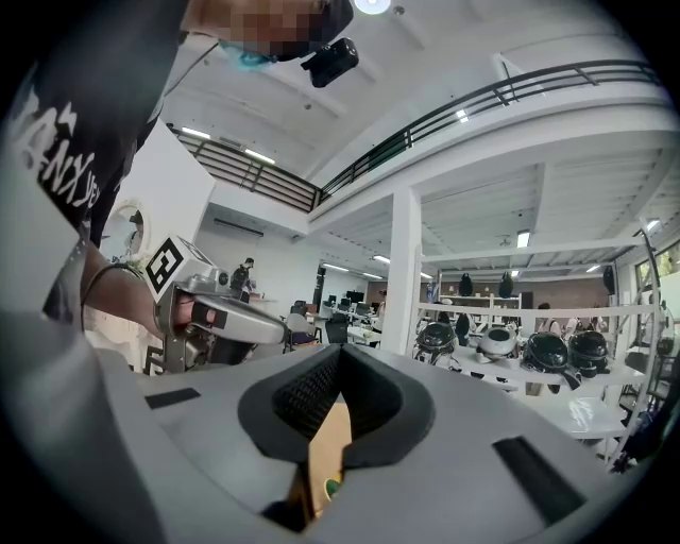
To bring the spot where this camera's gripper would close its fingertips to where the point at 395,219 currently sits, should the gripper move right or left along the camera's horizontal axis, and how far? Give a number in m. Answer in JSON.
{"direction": "right", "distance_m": 0.583}

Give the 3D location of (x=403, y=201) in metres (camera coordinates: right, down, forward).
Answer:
(0.655, -0.706, 1.551)

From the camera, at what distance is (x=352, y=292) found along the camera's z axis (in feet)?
18.623

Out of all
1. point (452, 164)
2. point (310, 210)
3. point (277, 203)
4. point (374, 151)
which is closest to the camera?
point (452, 164)

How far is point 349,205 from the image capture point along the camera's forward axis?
2.373 metres

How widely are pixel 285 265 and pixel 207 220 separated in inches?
91.74

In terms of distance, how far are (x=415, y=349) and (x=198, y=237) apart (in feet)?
15.276

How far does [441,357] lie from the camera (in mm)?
1062

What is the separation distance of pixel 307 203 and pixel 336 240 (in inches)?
46.88

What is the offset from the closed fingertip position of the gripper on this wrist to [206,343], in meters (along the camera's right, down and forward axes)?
(-0.166, 0.044, 0.055)

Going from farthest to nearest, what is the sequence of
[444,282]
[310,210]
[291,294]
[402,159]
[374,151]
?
1. [444,282]
2. [291,294]
3. [310,210]
4. [374,151]
5. [402,159]

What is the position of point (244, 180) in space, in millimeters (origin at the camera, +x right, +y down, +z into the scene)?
(-1982, -1836, 2798)

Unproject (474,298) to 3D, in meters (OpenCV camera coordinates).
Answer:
(4.349, 0.957, 4.313)

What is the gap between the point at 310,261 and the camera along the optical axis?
16.021 feet

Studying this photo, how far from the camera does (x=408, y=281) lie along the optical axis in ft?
4.450

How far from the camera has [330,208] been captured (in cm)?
280.5

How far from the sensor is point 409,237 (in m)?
1.420

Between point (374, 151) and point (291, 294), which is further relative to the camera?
point (291, 294)

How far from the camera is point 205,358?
160 millimetres

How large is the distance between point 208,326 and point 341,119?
5.443m

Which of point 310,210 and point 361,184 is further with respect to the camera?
point 310,210

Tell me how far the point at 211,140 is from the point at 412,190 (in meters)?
4.102

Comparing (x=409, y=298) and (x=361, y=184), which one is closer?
(x=409, y=298)

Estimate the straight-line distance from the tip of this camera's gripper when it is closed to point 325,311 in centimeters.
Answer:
568.3

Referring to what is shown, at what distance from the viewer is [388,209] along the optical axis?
6.808 ft

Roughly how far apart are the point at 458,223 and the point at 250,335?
3198 mm

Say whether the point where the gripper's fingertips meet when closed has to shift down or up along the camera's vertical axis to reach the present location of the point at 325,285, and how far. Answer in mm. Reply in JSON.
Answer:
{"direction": "down", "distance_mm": 516}
